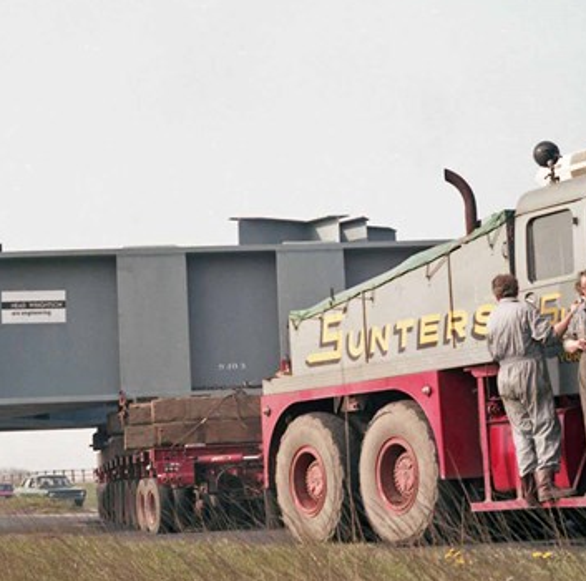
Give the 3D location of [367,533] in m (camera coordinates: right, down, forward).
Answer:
(0.68, 2.23, 13.84)

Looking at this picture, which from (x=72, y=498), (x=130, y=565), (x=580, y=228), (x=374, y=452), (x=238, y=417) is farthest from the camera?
(x=72, y=498)

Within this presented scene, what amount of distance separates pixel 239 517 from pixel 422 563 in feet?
42.4

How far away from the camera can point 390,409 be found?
1296 centimetres

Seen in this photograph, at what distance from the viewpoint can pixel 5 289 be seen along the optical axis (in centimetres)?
2108

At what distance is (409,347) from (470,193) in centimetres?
145

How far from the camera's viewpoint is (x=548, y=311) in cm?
1138

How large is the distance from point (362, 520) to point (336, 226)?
892 centimetres

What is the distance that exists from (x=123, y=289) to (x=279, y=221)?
2619mm

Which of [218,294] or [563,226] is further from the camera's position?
[218,294]

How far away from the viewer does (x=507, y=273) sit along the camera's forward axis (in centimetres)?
1198

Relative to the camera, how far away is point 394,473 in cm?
1312

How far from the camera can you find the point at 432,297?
12941 mm

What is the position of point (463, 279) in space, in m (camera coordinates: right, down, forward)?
(1.42, -0.09, 12.49)

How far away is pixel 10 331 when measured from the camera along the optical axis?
68.9ft

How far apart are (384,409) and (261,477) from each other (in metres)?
6.91

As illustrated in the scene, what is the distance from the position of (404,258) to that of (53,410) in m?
5.57

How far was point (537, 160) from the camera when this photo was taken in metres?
12.1

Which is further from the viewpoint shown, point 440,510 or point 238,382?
point 238,382

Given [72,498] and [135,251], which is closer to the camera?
[135,251]

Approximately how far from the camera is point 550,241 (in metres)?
11.6

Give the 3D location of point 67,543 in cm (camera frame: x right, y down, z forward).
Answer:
(-159, 178, 1058)

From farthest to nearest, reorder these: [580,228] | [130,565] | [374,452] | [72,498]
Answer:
1. [72,498]
2. [374,452]
3. [580,228]
4. [130,565]
